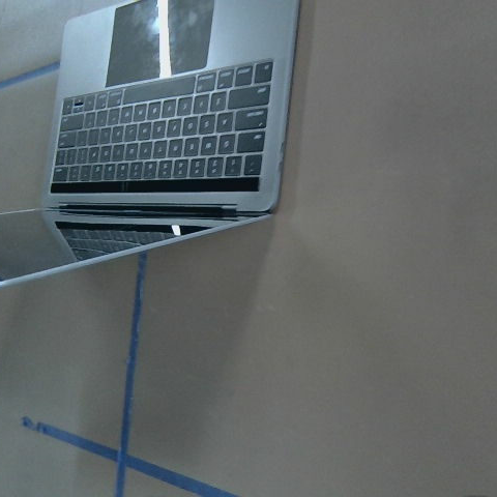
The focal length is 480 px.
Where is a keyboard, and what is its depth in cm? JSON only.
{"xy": [185, 134], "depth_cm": 41.4}
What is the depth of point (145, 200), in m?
0.433
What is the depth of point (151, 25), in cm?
45.9
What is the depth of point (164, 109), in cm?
43.3
